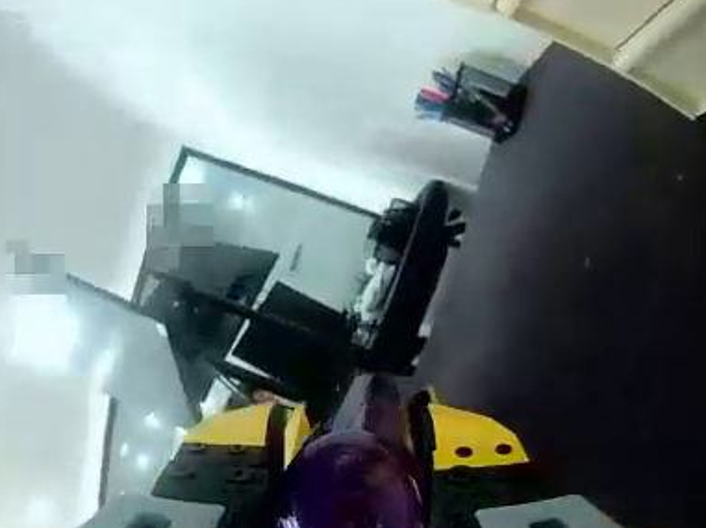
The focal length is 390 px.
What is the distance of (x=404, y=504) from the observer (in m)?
0.079

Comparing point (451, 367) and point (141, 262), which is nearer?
point (451, 367)

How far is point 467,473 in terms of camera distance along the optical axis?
0.074m

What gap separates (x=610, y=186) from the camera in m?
0.212

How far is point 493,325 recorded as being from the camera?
0.352 meters

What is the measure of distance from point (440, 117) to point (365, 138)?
0.539 metres

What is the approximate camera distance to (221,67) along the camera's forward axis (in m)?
0.803

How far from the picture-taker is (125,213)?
7.082ft

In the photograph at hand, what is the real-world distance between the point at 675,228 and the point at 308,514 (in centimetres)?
19.0

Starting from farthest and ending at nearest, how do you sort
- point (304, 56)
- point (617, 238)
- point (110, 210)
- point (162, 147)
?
point (162, 147) → point (110, 210) → point (304, 56) → point (617, 238)

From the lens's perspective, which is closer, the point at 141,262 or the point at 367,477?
the point at 367,477

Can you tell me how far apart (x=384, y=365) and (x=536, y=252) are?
0.871m

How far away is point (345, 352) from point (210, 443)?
1.021 m

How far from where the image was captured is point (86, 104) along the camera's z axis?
1508 millimetres

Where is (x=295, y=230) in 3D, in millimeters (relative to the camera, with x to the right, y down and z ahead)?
(-362, -208, 2447)

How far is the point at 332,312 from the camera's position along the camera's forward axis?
4.147ft

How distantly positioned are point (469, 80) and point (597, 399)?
18.77 inches

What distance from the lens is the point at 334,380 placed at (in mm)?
1082

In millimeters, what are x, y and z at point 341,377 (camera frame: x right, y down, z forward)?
(-32, 321, 1082)

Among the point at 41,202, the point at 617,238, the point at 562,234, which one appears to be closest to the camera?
the point at 617,238

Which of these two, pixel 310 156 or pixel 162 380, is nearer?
pixel 162 380

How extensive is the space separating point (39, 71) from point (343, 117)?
55.69 inches

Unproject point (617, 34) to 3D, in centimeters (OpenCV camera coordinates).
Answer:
(8.0, -6.6, 8.2)
